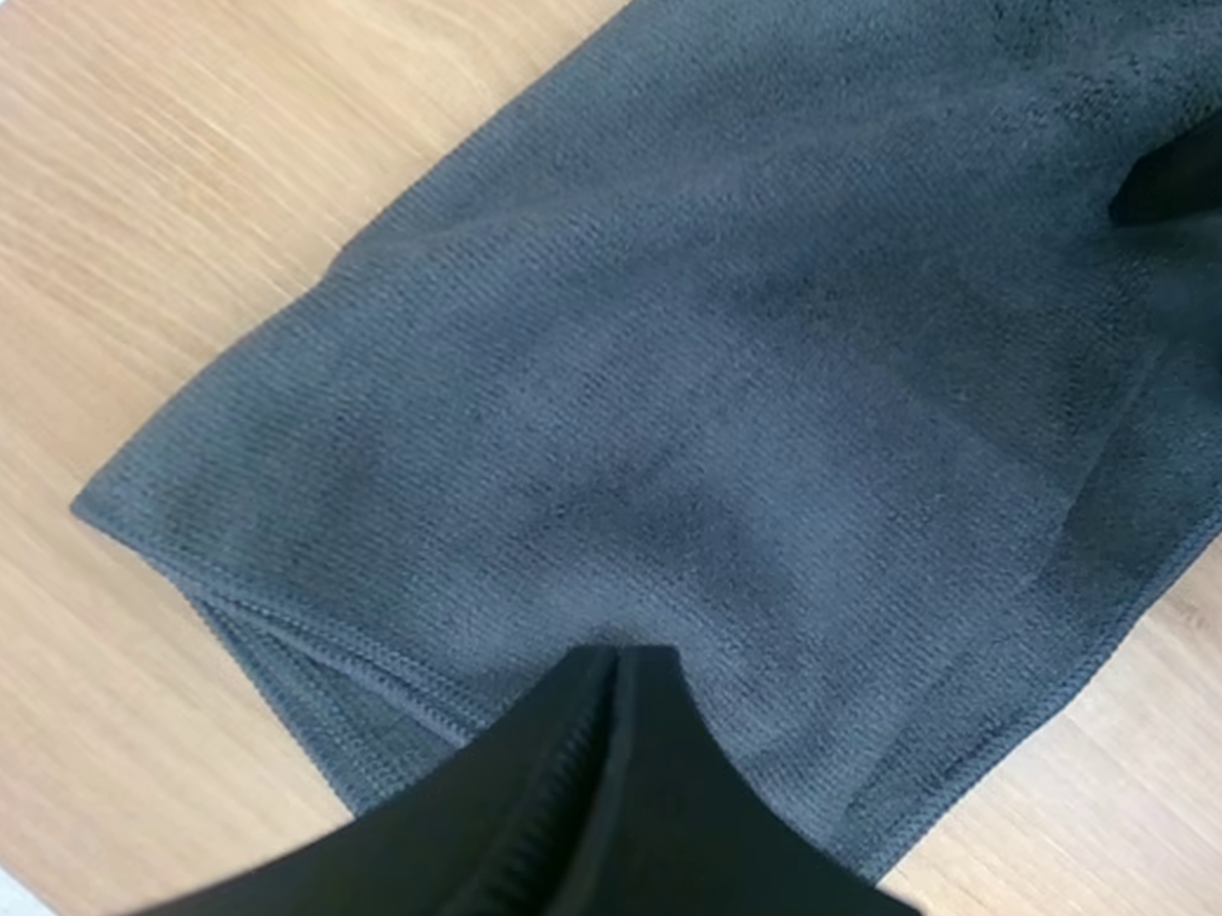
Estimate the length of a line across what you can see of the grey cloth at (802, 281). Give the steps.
True size ~ 19.6 cm
Edge pixels: (585, 48), (1125, 629)
Size in pixels = sqrt((1125 - 585)**2 + (629 - 48)**2) = 793 px
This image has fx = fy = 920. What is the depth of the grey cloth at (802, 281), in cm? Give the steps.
Depth = focal length * true size / size in pixels = 920 * 19.6 / 793 = 22.7 cm
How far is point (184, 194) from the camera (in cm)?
22.4
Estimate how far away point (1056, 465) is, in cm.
22.6
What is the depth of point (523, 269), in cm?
20.9
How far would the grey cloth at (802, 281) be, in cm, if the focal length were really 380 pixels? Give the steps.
Depth = focal length * true size / size in pixels = 380 * 19.6 / 793 = 9.4 cm
